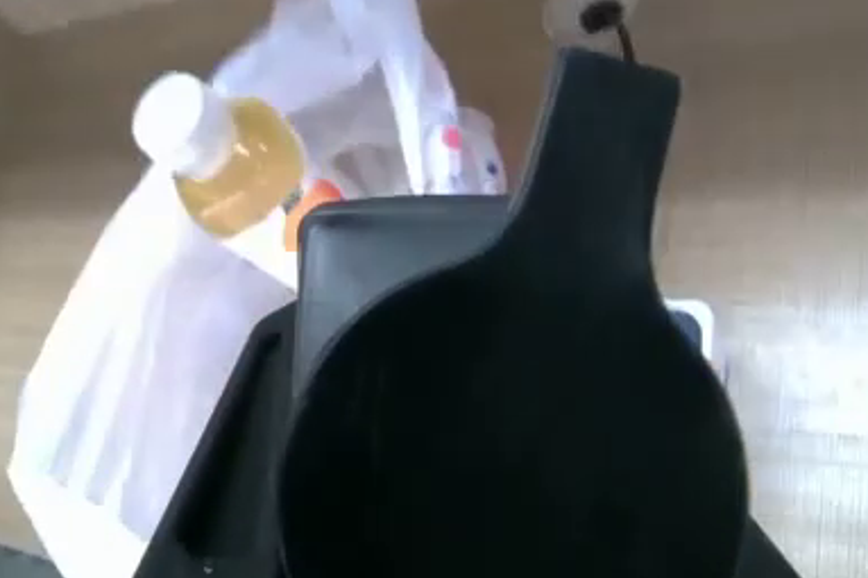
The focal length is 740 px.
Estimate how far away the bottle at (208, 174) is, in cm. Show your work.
Real size ≈ 5.6 cm
Edge pixels: (193, 216), (238, 97)
Size in the image = √((238 − 193)² + (216 − 97)²) = 127 px
Distance from the camera = focal length × real size ÷ size in the image = 740 × 5.6 ÷ 127 = 32.6 cm
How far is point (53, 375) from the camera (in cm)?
41.7
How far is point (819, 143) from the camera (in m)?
0.358
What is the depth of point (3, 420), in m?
0.596
